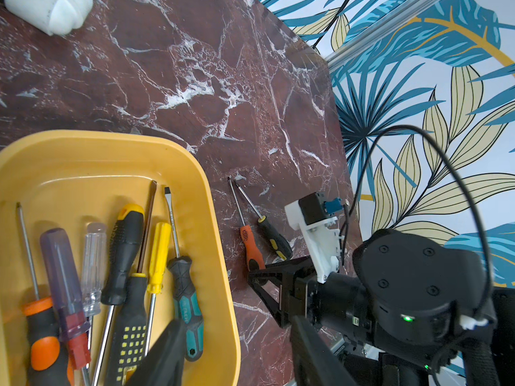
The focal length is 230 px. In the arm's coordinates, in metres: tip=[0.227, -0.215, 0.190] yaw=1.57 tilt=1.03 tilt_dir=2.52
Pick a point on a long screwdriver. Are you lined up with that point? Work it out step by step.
Long screwdriver: at (49, 368)
Going straight down, the gripper lands at: (116, 298)
Offset right in the picture ≈ -0.040 m
Offset up in the picture ≈ -0.041 m
Picture right, in the arm's axes = (cos(yaw), sin(yaw)) = (cos(1.57), sin(1.57)) = (0.001, 1.000)
Picture up, in the arm's axes = (-sin(yaw), cos(yaw)) = (-1.000, 0.001)
Move = offset right × picture right + offset up × picture up = -0.040 × (0.001, 1.000) + (-0.041) × (-1.000, 0.001) = (0.041, -0.040) m
New position = tip + move = (0.227, -0.215) + (0.041, -0.040) = (0.268, -0.255) m
Length of the move = √(0.041² + (-0.040)²) = 0.057 m
Lined up (within 0.02 m)? 0.057 ≥ 0.02, so no
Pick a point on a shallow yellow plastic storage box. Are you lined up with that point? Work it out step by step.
Shallow yellow plastic storage box: at (72, 175)
Going straight down, the gripper lands at: (116, 298)
Offset right in the picture ≈ -0.048 m
Offset up in the picture ≈ 0.101 m
Picture right, in the arm's axes = (cos(yaw), sin(yaw)) = (cos(1.57), sin(1.57)) = (0.001, 1.000)
Picture up, in the arm's axes = (-sin(yaw), cos(yaw)) = (-1.000, 0.001)
Move = offset right × picture right + offset up × picture up = -0.048 × (0.001, 1.000) + 0.101 × (-1.000, 0.001) = (-0.101, -0.048) m
New position = tip + move = (0.227, -0.215) + (-0.101, -0.048) = (0.126, -0.263) m
Length of the move = √((-0.101)² + (-0.048)²) = 0.112 m
Lined up (within 0.02 m)? 0.112 ≥ 0.02, so no
